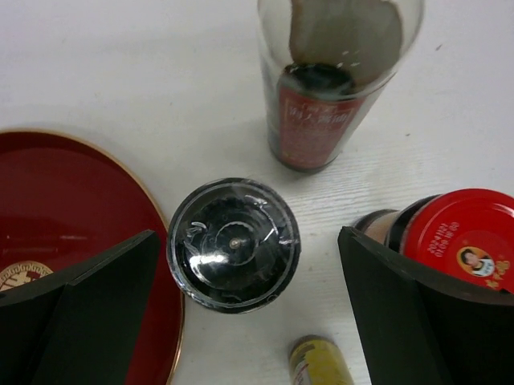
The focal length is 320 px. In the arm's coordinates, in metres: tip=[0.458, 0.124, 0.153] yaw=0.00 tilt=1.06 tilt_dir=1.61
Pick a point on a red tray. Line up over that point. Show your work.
Red tray: pixel (72, 202)
Going straight down, the gripper lands at: (247, 236)
Gap right in the image ≈ -0.173 m
Gap up in the image ≈ 0.039 m
Image right, in the arm's axes = (cos(yaw), sin(yaw)) = (cos(0.00), sin(0.00)) = (1.000, 0.000)
Image up, in the arm's axes = (-sin(yaw), cos(yaw)) = (0.000, 1.000)
Move = gap right × image right + gap up × image up = -0.173 × (1.000, 0.000) + 0.039 × (0.000, 1.000) = (-0.173, 0.039) m
New position = tip + move = (0.458, 0.124) + (-0.173, 0.039) = (0.285, 0.163) m
Distance to move = √((-0.173)² + 0.039²) = 0.177 m
Lined up to begin with (within 0.02 m)? 0.177 ≥ 0.02, so no
